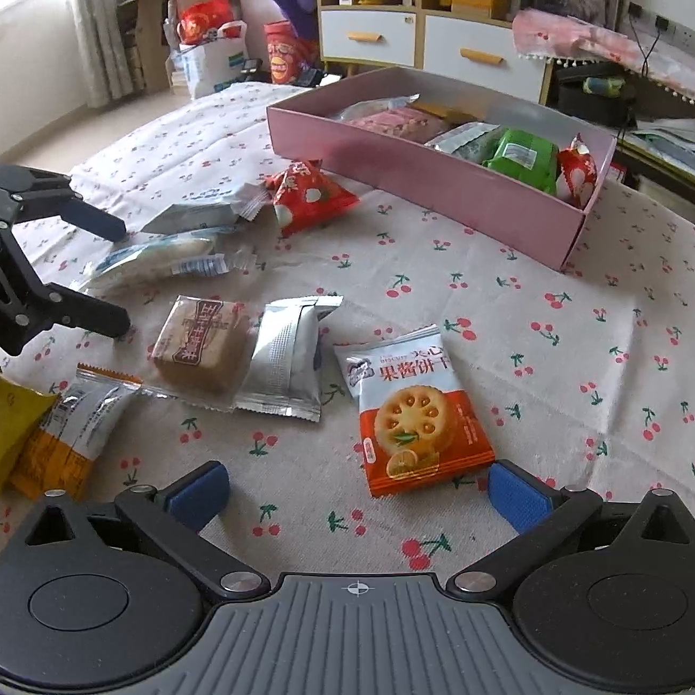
Prompt: Is the orange biscuit packet at x=422, y=433 more than 2.9 cm wide, edge to edge? (yes/no)
Response: Yes.

Prompt: Give me the depth of the pink box.
Response: 21.4 cm.

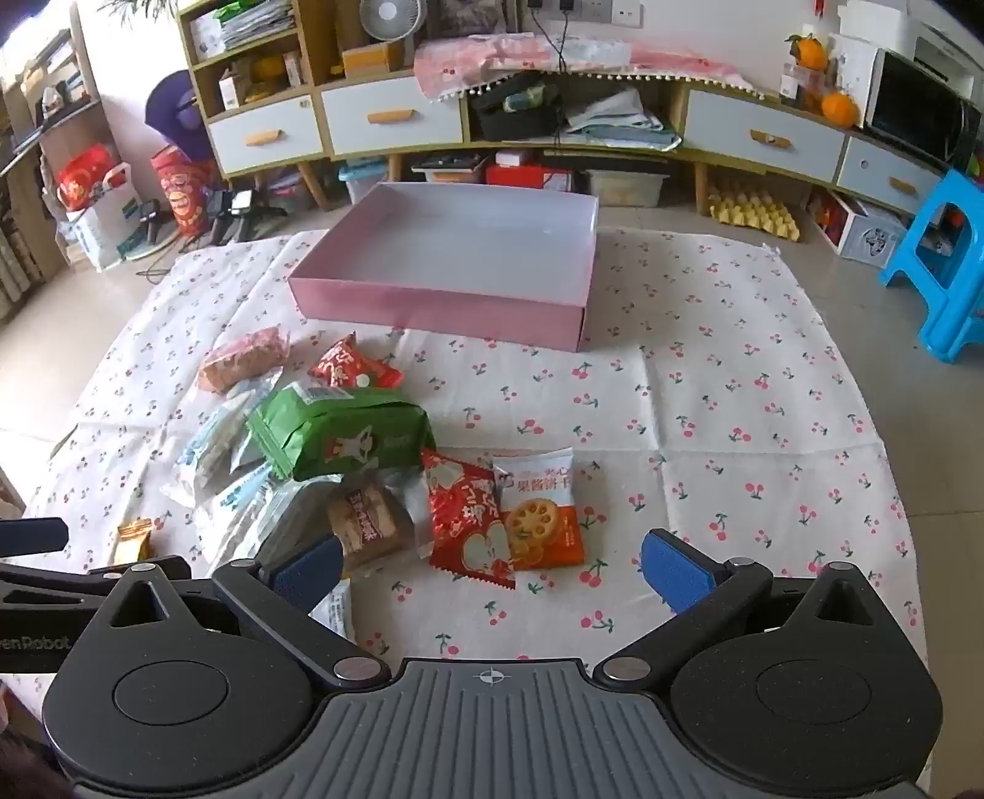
Prompt: Is the green snack pack more than 2 cm wide, edge to edge? (yes/no)
Response: Yes.

Prompt: Give me the depth of the cherry-print cloth.
Response: 31.3 cm.

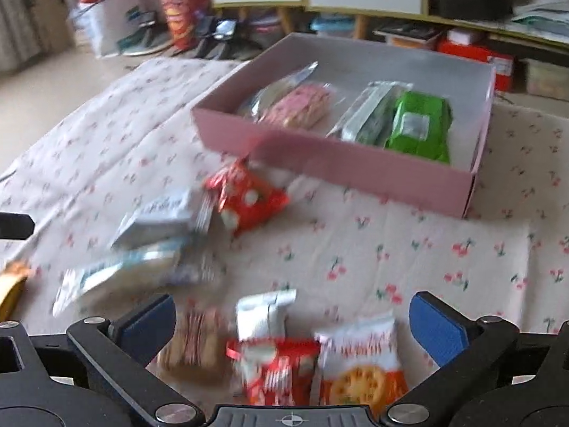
Prompt: Give me the depth of the red snack packet at x=249, y=198.
Response: 29.9 cm.

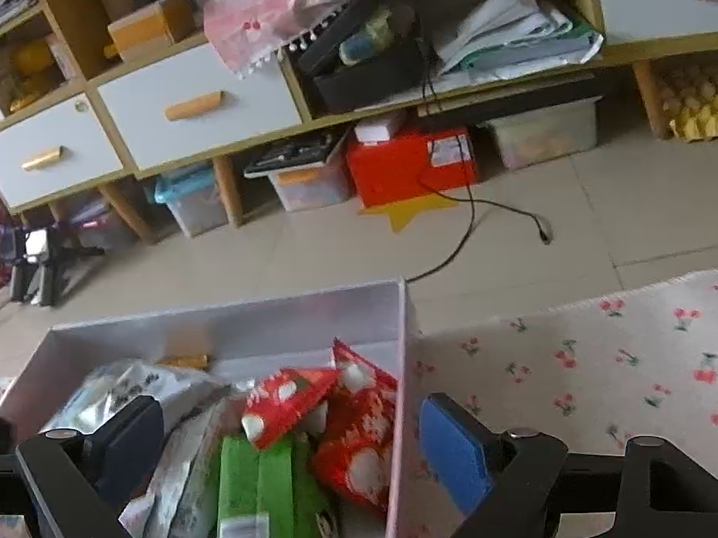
Prompt: Give me the depth of the red snack packet at x=284, y=394.
Response: 25.6 cm.

